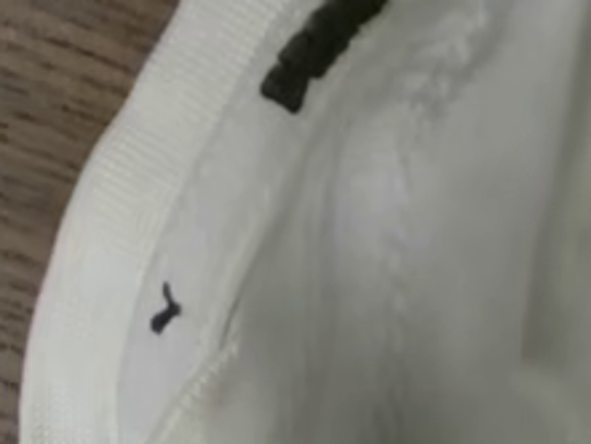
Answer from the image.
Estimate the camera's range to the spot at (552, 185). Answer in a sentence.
The camera sees the spot at (552, 185) at a depth of 8.3 cm.
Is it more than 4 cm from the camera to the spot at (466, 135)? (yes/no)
yes
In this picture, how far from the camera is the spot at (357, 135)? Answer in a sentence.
The spot at (357, 135) sits 8.1 cm from the camera.
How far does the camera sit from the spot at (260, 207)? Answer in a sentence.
The range from the camera to the spot at (260, 207) is 8.6 cm.
